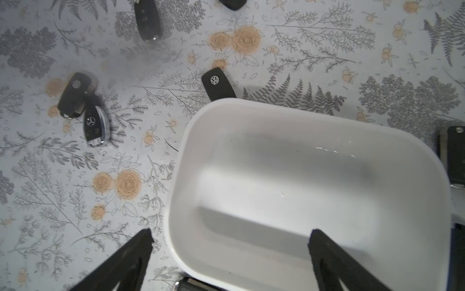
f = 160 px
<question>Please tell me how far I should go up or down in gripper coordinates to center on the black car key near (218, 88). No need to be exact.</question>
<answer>up: 0.05 m</answer>
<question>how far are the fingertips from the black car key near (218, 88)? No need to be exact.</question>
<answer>0.18 m</answer>
